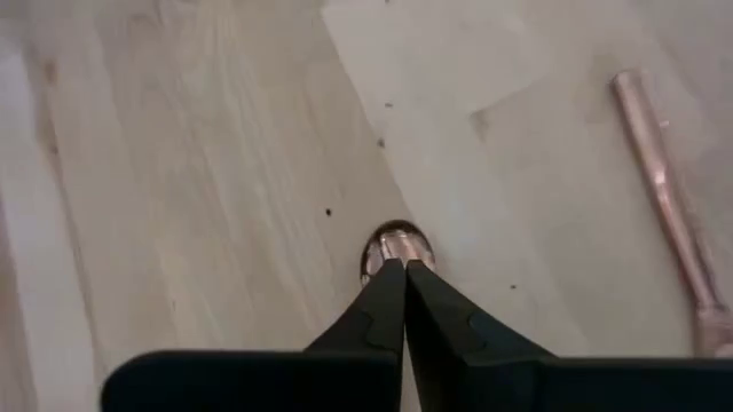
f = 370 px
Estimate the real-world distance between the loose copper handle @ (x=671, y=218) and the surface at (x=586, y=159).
Around 1.7in
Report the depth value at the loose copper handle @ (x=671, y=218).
Around 6.4in
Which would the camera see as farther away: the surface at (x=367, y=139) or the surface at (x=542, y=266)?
The surface at (x=367, y=139)
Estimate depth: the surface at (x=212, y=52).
Around 8.9in
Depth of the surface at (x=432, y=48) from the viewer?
Around 7.8in
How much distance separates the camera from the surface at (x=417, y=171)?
Around 7.4in
